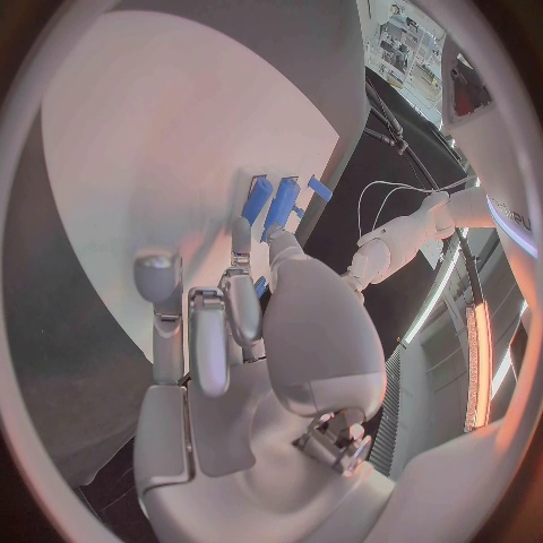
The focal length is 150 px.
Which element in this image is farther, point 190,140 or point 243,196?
point 243,196

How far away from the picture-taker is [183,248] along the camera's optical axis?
10.3 centimetres

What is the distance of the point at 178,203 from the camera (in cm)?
7.8

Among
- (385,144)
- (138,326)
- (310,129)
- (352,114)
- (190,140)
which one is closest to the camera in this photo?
(190,140)

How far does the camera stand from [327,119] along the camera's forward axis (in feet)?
0.55

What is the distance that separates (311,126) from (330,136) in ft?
0.34

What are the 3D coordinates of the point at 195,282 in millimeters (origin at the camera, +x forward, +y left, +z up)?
(140, 69, -8)

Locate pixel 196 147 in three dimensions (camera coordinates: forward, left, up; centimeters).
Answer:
(6.7, 3.8, 5.4)

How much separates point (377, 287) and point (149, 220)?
118.1 cm

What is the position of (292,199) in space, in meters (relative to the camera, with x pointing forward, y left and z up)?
(0.142, -0.026, 0.056)

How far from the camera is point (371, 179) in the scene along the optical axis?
0.59 meters

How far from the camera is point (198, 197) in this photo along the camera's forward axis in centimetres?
8.9

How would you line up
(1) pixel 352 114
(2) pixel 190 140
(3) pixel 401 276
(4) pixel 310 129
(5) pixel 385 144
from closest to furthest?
(2) pixel 190 140 → (4) pixel 310 129 → (1) pixel 352 114 → (5) pixel 385 144 → (3) pixel 401 276

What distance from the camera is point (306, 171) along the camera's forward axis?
0.21 metres

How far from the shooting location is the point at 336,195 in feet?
2.31

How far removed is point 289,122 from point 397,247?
0.38 meters

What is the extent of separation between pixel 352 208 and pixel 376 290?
52.6cm

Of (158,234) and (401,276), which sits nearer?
(158,234)

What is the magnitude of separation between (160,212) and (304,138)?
0.17m

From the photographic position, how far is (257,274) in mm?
314

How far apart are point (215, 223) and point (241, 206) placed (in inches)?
1.15

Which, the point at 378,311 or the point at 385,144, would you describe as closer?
the point at 385,144

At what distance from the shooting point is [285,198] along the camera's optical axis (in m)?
0.14
